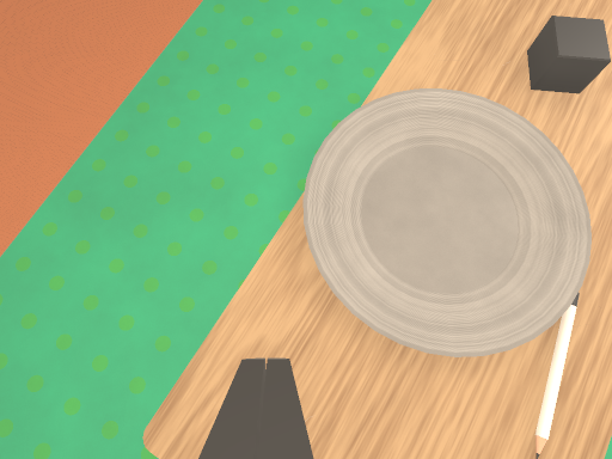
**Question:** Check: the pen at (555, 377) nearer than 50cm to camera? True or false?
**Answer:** true

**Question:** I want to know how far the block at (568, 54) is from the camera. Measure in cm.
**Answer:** about 35.3cm

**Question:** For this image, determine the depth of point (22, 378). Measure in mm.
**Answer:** about 308mm

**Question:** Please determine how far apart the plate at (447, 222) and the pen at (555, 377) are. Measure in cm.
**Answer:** about 13.6cm

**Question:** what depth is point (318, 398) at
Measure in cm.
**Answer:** about 30.5cm

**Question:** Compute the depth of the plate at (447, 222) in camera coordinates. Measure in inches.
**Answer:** about 13.6in

